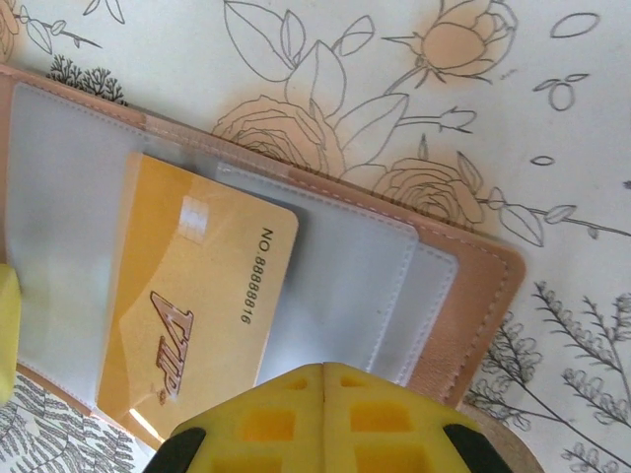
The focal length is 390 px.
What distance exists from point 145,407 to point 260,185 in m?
0.079

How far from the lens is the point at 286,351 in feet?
0.347

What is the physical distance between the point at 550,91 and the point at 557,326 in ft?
0.173

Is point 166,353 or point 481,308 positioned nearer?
point 481,308

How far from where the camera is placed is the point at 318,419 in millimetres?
66

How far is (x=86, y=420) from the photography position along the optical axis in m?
0.138

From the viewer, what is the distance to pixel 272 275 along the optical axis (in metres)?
0.099

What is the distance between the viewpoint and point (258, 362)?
105 mm

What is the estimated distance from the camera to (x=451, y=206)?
3.58 inches

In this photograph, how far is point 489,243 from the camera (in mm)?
89

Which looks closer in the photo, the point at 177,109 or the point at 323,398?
the point at 323,398

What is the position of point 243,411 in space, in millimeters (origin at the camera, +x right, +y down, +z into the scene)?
(-14, 32, 70)

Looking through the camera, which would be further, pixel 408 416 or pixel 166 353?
pixel 166 353

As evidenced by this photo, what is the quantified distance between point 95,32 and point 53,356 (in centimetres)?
11.0

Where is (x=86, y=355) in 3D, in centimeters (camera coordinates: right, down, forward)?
(-8.0, 4.1, 13.2)

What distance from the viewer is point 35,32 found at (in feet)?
0.380

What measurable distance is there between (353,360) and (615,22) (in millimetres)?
94
